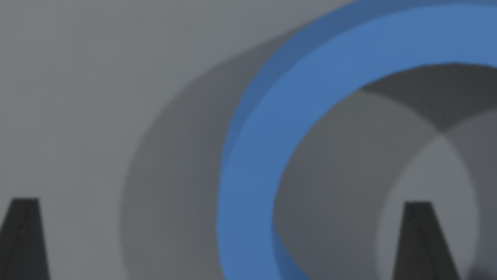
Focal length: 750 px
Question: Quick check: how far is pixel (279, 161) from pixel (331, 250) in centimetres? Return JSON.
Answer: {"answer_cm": 4.5}

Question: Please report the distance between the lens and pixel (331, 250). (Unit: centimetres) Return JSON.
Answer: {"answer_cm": 19.9}

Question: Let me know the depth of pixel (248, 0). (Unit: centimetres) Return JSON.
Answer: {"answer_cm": 17.6}

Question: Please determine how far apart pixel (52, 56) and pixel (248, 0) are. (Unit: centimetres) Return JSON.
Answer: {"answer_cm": 5.0}

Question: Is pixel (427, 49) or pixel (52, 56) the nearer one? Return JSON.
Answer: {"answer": "pixel (427, 49)"}

